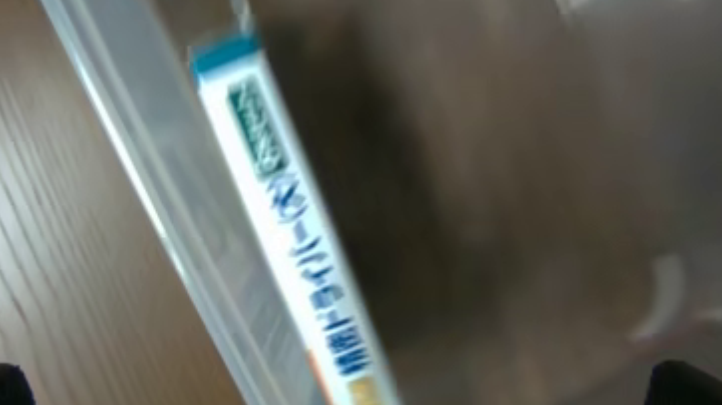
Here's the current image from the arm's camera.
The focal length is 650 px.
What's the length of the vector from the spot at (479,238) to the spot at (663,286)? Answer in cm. 8.5 centimeters
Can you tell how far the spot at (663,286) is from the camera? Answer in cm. 29.0 centimeters
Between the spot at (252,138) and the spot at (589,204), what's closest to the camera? the spot at (252,138)
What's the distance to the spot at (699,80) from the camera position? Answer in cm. 28.3 centimeters
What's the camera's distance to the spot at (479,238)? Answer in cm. 28.0 centimeters
